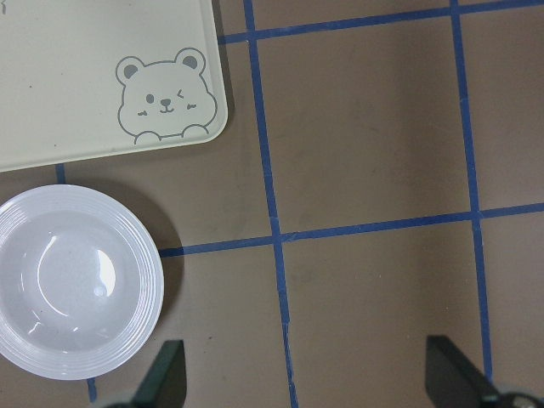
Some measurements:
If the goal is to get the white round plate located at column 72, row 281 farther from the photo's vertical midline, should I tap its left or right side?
right
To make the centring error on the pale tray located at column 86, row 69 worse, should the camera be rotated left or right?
right
